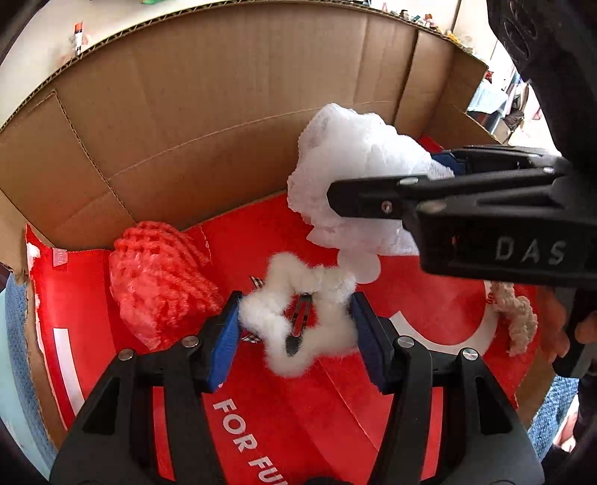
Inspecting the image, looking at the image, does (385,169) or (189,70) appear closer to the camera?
(189,70)

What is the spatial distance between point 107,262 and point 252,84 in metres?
0.15

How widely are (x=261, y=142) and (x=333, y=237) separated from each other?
6.7 centimetres

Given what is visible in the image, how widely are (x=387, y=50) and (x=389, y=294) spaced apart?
0.16 m

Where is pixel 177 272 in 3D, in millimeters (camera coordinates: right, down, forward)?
(-65, 18, 113)

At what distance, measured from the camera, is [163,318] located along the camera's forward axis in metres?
0.10

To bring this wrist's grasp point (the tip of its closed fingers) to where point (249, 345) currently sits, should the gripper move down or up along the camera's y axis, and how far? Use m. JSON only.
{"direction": "down", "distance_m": 0.029}

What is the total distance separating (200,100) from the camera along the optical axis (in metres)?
0.08

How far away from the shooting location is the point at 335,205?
0.10 meters

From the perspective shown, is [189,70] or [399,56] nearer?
[189,70]

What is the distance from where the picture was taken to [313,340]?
0.10 m

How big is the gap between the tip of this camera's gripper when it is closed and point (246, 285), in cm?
3.5

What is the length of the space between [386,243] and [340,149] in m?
0.05

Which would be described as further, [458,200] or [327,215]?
[327,215]

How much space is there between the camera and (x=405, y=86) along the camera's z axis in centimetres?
12.8

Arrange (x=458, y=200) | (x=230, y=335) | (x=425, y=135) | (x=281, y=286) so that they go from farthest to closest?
(x=425, y=135), (x=281, y=286), (x=230, y=335), (x=458, y=200)

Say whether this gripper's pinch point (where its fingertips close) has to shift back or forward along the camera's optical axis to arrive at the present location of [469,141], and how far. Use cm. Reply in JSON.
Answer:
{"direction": "forward", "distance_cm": 2.6}

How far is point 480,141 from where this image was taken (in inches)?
5.73

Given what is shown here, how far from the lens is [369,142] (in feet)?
0.32

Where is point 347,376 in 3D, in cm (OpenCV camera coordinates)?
(3.0, 8.3, 11.7)

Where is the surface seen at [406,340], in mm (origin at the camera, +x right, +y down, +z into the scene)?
(42, 38, 74)

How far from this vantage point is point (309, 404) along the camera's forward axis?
10.8 centimetres

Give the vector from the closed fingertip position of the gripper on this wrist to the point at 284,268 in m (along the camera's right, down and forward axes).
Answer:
(-0.006, -0.020, -0.016)

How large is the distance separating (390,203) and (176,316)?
0.11 m

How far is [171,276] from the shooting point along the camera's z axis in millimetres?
106

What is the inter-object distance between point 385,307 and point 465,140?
0.568ft

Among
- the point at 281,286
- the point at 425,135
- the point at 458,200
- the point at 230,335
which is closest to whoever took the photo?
the point at 458,200
